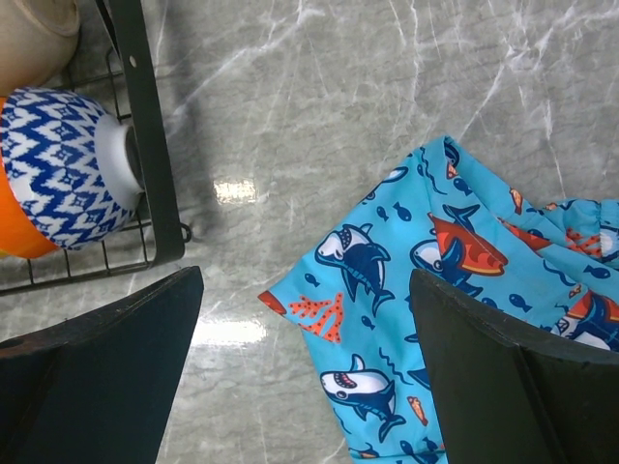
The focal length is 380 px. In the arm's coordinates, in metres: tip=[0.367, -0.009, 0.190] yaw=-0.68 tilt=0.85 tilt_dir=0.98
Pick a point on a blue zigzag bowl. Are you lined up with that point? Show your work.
Blue zigzag bowl: at (60, 179)
Where the gripper would land if it went straight down: (332, 247)
Offset right in the picture ≈ -0.159 m
Offset up in the picture ≈ 0.046 m
Picture right, in the arm's axes = (cos(yaw), sin(yaw)) = (cos(-0.68), sin(-0.68)) = (0.778, -0.629)
Picture up, in the arm's axes = (-sin(yaw), cos(yaw)) = (0.629, 0.778)
Move = offset right · picture right + offset up · picture up = -0.159 · (0.778, -0.629) + 0.046 · (0.629, 0.778) = (-0.095, 0.136) m
Target = tip + move = (0.367, -0.009) + (-0.095, 0.136) = (0.272, 0.127) m
Distance to move = √((-0.095)² + 0.136²) = 0.166 m
Lined up (within 0.02 m)? 0.166 ≥ 0.02, so no
